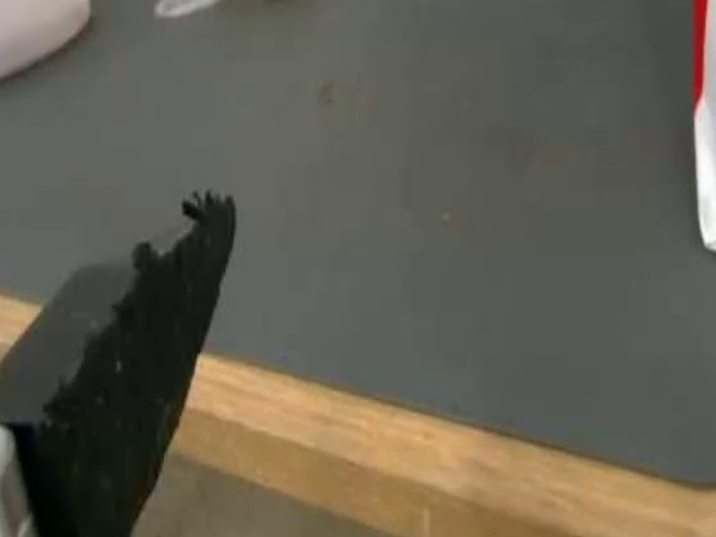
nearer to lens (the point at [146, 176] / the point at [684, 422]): The point at [684, 422].
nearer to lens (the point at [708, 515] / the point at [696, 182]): The point at [708, 515].
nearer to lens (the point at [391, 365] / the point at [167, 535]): The point at [391, 365].
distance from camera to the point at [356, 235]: 25.2 centimetres.
